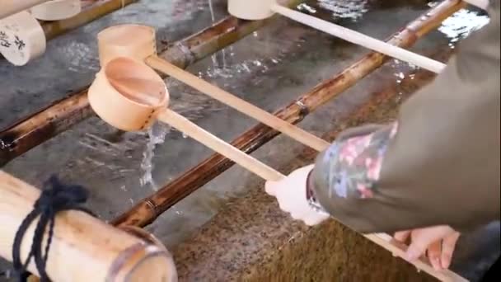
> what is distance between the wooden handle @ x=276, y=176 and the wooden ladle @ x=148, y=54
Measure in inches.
13.9 in
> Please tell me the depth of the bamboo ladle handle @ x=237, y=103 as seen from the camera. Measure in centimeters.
158.2 cm
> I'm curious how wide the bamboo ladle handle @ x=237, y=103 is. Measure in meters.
0.014 m
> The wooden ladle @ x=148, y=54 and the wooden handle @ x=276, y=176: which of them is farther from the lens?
the wooden ladle
